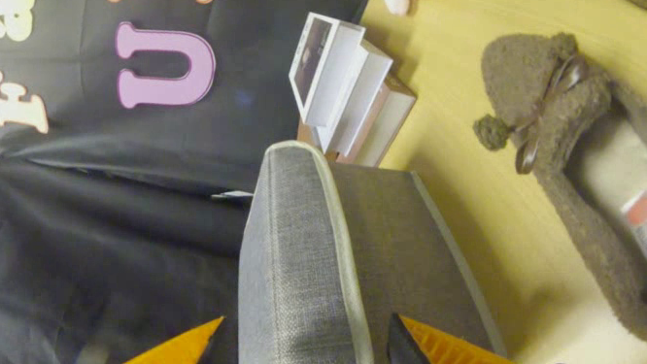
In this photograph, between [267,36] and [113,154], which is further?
[113,154]

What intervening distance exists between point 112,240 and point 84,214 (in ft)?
0.581

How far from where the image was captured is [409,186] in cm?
32.5

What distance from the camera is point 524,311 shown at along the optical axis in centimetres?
19.6

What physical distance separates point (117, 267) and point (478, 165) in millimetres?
932

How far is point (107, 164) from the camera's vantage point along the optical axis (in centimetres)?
102.6

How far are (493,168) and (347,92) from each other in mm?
223

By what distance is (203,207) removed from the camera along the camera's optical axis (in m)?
1.022

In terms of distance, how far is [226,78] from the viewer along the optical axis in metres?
0.859

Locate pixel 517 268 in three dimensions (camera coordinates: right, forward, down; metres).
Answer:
(0.158, 0.215, 0.077)

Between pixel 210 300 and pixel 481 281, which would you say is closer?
pixel 481 281

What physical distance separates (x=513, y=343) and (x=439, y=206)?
18.2 cm

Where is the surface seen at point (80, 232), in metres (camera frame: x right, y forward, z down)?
(-0.775, 0.789, 0.172)

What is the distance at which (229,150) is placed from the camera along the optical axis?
3.479ft

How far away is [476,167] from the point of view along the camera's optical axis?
0.925 ft

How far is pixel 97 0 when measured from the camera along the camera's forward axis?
56.6 cm

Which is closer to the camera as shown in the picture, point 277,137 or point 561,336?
point 561,336
